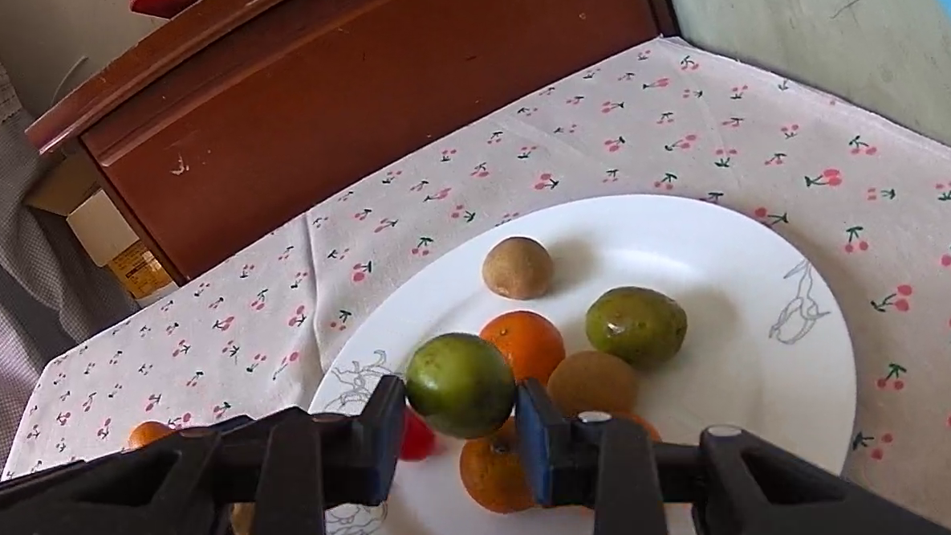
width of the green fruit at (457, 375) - 2.7 centimeters
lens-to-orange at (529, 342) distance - 20.3 centimeters
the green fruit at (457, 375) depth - 13.6 centimeters
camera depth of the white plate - 17.4 centimeters
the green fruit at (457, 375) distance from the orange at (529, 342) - 7.1 centimeters
